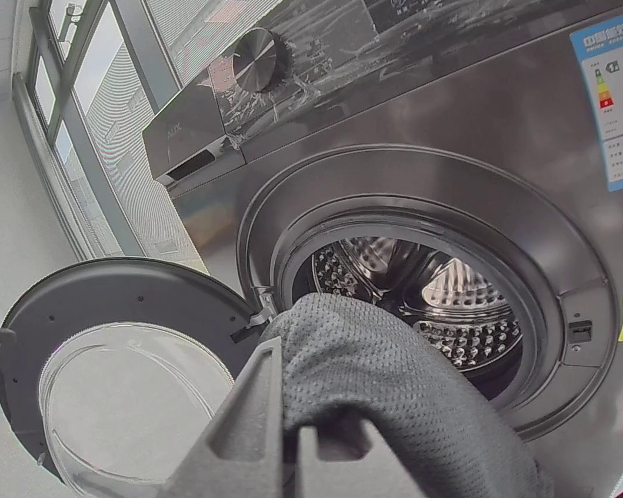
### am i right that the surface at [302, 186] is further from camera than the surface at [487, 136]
Yes.

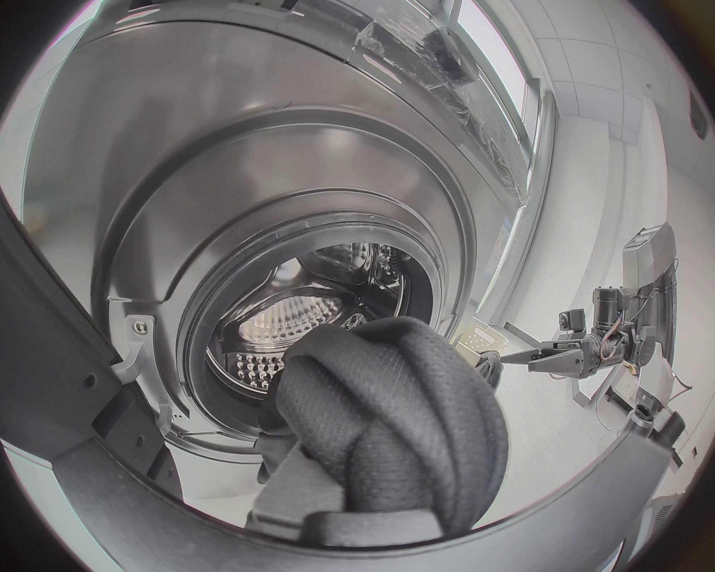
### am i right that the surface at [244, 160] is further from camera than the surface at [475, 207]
No.

